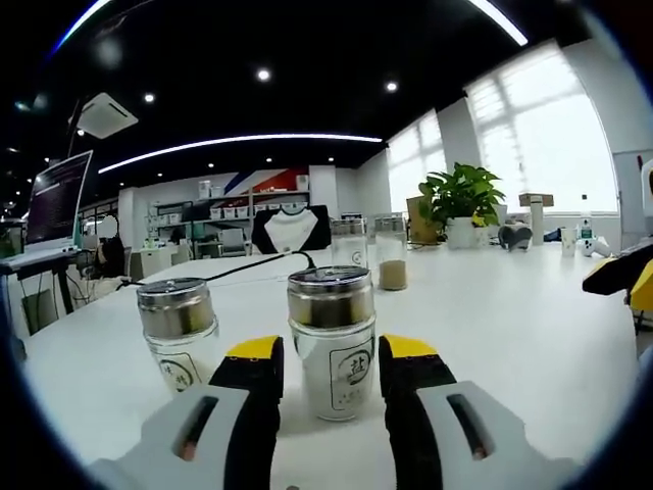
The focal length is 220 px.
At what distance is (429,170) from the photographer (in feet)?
9.941

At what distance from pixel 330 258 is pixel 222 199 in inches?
191.28

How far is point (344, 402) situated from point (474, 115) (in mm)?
3065

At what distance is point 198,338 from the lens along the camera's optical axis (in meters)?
0.082

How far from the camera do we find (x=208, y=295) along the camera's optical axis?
97mm

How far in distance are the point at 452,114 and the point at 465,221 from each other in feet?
8.343

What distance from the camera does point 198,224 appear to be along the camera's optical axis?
3.208 meters

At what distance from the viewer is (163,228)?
13.393ft

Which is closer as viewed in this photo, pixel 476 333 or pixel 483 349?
pixel 483 349

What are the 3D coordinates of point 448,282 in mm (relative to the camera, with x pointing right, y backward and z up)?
(217, -358, -73)

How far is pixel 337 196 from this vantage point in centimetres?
537.8

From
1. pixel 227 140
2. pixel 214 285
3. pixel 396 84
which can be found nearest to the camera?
pixel 214 285

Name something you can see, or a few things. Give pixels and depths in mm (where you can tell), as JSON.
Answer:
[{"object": "tabletop", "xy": [531, 336]}, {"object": "seasoning bottle", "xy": [332, 341], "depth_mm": 92}]

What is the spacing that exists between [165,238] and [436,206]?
5.612 metres

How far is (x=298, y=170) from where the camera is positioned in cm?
521.5

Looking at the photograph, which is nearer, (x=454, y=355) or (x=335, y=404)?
(x=335, y=404)

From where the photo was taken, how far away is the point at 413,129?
10.472 ft

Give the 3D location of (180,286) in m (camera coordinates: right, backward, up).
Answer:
(-0.079, -0.089, -0.022)
